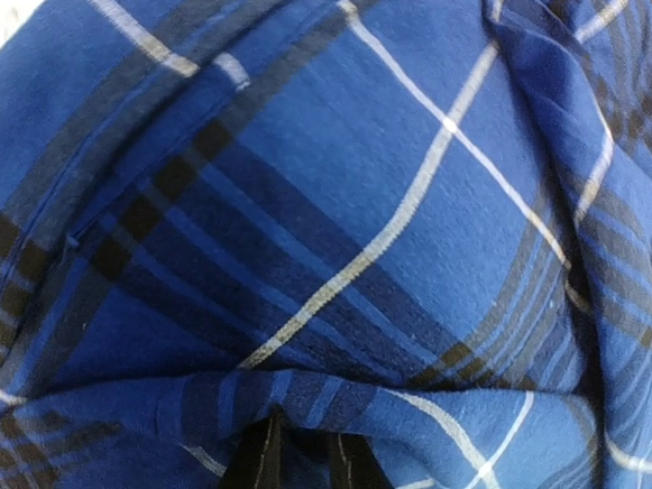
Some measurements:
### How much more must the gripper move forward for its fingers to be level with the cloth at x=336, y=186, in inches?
~1.0 inches

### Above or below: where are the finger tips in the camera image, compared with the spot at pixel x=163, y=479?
Above

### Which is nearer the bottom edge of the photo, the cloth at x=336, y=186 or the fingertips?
The fingertips

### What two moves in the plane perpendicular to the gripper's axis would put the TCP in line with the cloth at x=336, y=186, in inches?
Right by 0.3 inches, up by 2.3 inches

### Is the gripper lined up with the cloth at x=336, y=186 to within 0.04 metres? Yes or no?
No

